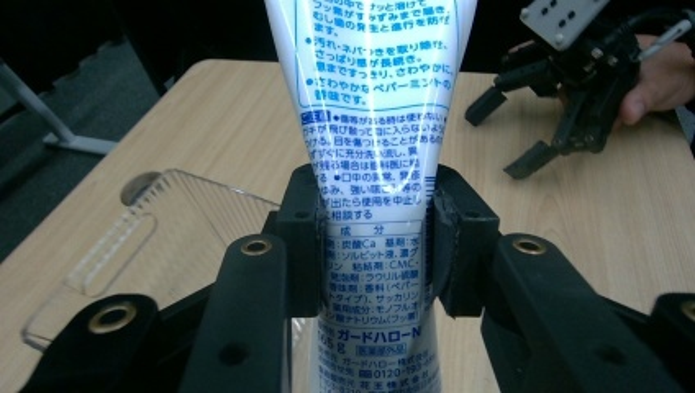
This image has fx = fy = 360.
### How far is the point at <128, 248> from me, looking through this camera, in centimetres?
Approximately 21 cm.

### Which of the point at <312, 79> and the point at <549, 63> is the camera farther from?
The point at <549, 63>.

### Work out how far the white toothpaste tube located at <372, 123> is from the camera's viewpoint. (in centimetres)
Approximately 9 cm.

### Find the distance between the point at <413, 241> and the camera. (in centimetres)
Approximately 9 cm.

### Which of the two, the point at <545, 146> or the point at <445, 243>, is further from the camera?
The point at <545, 146>.

